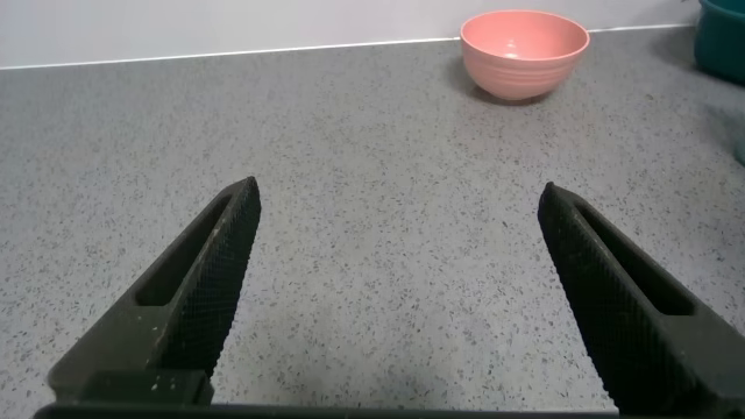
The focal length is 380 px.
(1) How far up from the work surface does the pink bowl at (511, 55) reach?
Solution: 7.4 cm
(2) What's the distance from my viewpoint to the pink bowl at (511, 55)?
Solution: 51.4 cm
